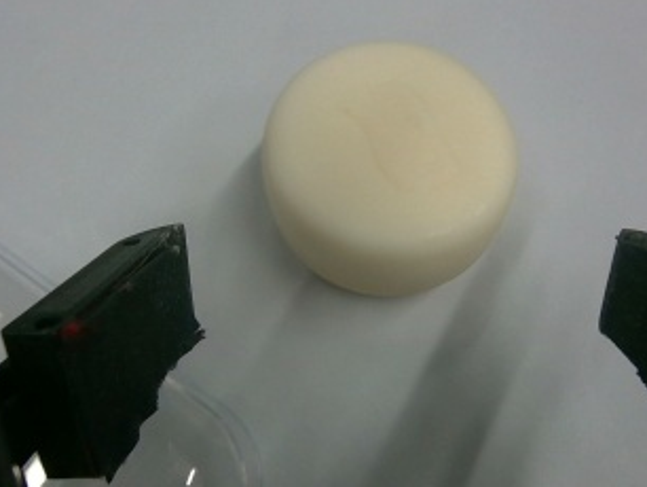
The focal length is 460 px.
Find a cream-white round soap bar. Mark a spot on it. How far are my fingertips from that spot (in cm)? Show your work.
Where the fingertips would meet: at (394, 263), depth ≈ 11.4 cm
Cream-white round soap bar: at (390, 153), depth ≈ 10.9 cm
Forward = object depth - fingertip depth = 10.9 - 11.4 = -0.5 cm
Right of the fingertips ≈ -0.1 cm
Down from the fingertips ≈ -2.6 cm
Straight-line distance = √(forward² + right² + down²) = √((-0.5)² + (-0.1)² + (-2.6)²) = 2.6 cm
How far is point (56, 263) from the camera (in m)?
0.133
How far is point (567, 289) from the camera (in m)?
0.137
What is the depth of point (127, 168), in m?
0.145
